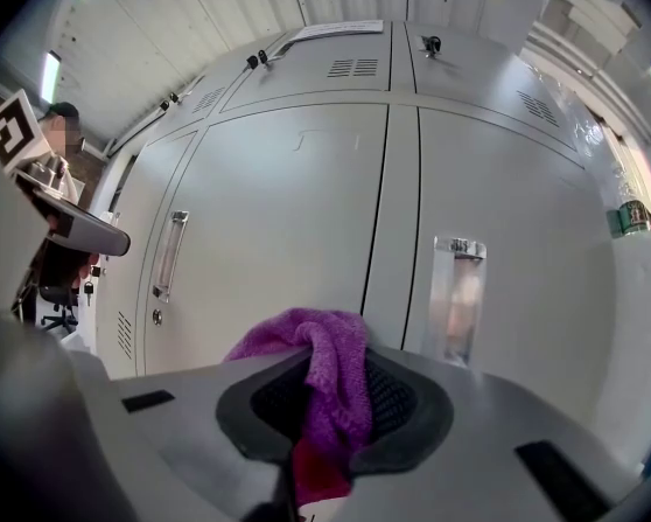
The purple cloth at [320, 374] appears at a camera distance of 7.6 centimetres.
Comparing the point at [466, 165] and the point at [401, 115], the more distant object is the point at [401, 115].
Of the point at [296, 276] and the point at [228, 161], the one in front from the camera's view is the point at [296, 276].
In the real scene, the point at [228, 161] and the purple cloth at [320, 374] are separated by 22.3 centimetres, point to point.
